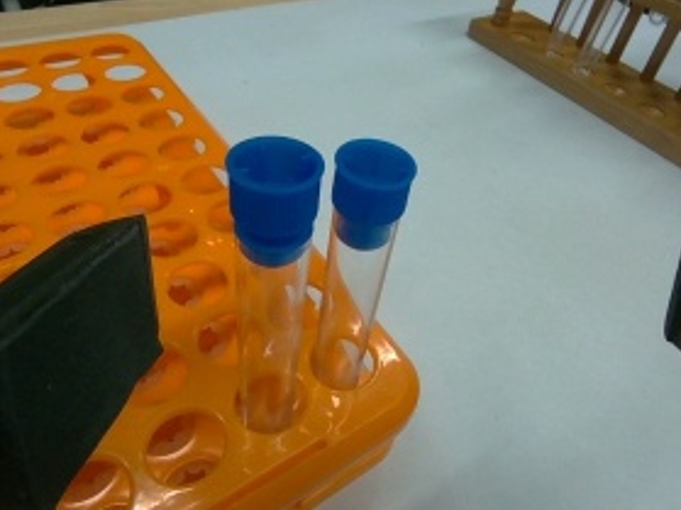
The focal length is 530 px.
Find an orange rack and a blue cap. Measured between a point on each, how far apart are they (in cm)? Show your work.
Orange rack: at (18, 142), depth: about 19.9 cm
Blue cap: at (272, 162), depth: about 9.2 cm
Offset across the image: about 11.6 cm
Depth offset = 19.9 - 9.2 = 10.7 cm
Distance = sqrt(offset across the image^2 + depth offset^2) = sqrt(11.6^2 + 10.7^2) = 15.8 cm
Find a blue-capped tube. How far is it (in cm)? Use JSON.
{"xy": [377, 169], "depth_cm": 10.8}
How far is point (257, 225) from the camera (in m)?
0.089
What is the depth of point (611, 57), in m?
0.412
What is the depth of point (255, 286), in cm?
10.2
